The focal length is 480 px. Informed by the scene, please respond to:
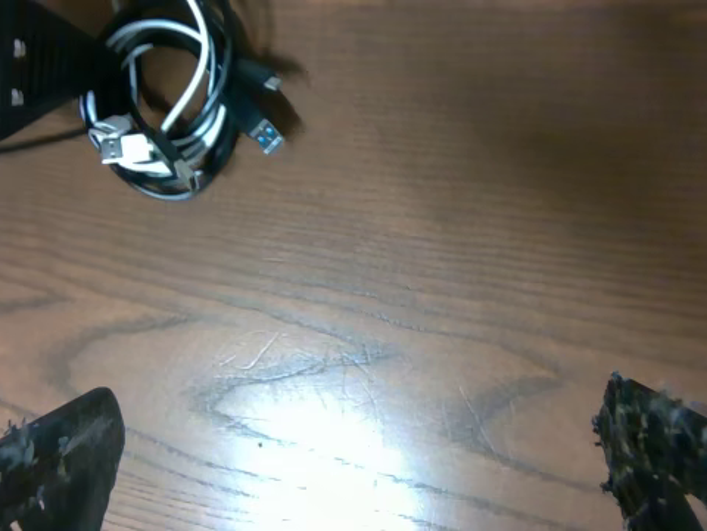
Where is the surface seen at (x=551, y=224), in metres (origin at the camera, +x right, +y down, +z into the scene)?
(0.096, -0.020, 0.233)

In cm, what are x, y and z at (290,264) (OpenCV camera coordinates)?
(-3.3, 0.0, 25.4)

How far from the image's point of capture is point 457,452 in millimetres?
240

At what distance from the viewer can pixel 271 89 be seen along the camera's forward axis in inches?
9.97

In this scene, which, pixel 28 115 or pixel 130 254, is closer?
pixel 28 115

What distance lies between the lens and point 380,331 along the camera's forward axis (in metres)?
0.246

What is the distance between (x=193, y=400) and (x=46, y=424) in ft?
0.645

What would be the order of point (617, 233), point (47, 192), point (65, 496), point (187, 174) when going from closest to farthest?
point (65, 496) < point (617, 233) < point (187, 174) < point (47, 192)

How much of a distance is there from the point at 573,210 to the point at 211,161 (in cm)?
18.8

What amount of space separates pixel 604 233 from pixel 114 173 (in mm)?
263

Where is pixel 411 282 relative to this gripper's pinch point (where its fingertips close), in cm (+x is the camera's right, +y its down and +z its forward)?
(3.1, -2.6, 14.9)

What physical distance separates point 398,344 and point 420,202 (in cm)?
7.3

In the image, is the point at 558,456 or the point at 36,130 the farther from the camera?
the point at 36,130

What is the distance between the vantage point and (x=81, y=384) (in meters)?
0.274

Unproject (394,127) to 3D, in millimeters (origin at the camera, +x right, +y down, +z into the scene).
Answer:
(21, -71, 245)

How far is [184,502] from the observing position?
0.263 meters

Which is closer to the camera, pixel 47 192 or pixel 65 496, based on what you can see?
pixel 65 496

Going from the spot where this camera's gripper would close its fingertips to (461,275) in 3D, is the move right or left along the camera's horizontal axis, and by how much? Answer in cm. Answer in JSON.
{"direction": "right", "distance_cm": 5.5}

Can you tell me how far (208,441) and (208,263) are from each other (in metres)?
0.098

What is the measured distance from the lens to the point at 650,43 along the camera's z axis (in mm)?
226

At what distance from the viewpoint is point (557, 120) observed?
233mm

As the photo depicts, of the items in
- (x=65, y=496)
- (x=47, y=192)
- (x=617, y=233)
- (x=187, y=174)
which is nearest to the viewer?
(x=65, y=496)

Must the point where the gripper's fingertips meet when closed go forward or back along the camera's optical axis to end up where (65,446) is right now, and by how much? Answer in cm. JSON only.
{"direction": "back", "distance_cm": 1.9}

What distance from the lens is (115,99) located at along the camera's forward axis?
25.4cm

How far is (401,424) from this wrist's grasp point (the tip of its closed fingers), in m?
0.159

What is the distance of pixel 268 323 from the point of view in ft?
0.838

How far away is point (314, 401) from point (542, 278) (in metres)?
0.132
